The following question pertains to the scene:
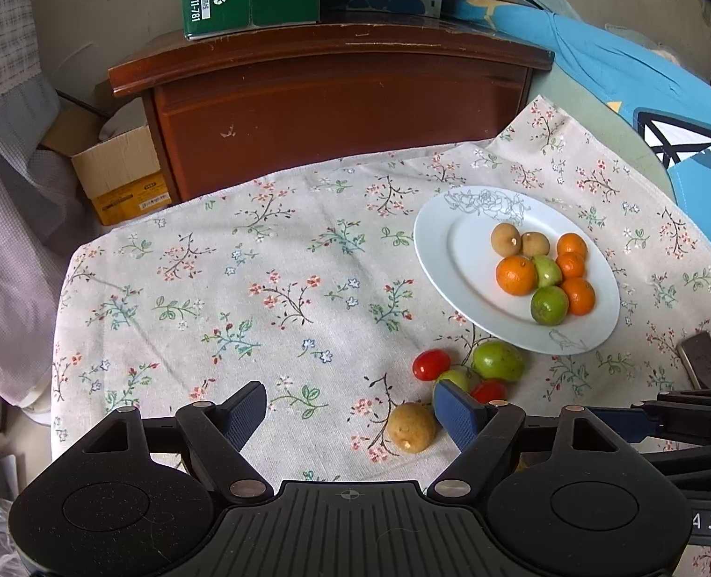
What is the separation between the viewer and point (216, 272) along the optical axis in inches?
10.61

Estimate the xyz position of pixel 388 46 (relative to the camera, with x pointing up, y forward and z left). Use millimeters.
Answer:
(226, 268, -31)

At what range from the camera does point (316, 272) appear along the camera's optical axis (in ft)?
0.884

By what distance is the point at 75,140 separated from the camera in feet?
1.151

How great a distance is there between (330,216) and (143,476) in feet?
0.936

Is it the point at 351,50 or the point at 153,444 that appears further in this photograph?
the point at 351,50

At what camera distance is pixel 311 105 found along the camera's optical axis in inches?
12.01

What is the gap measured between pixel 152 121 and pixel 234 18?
0.120 m

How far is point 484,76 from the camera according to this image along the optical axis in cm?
33.9

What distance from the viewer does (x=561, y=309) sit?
0.227 meters

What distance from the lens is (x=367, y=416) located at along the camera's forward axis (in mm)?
199

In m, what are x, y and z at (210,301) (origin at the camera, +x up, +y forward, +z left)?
(-0.009, 0.250, 0.111)

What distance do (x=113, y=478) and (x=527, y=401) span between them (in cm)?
22.8

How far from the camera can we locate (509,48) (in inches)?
11.85

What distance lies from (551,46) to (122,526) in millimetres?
543

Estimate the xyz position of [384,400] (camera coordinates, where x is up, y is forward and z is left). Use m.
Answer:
(-0.068, 0.205, -0.018)

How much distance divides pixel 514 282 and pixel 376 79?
23.5 centimetres

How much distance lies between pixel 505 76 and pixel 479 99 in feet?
0.165

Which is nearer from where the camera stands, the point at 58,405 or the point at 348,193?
the point at 58,405

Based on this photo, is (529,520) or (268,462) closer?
(529,520)

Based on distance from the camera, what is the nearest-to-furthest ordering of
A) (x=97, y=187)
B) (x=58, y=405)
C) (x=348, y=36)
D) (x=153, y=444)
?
(x=153, y=444), (x=58, y=405), (x=348, y=36), (x=97, y=187)

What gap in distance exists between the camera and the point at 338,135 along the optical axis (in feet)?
1.128

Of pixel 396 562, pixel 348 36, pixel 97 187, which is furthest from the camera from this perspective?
pixel 97 187
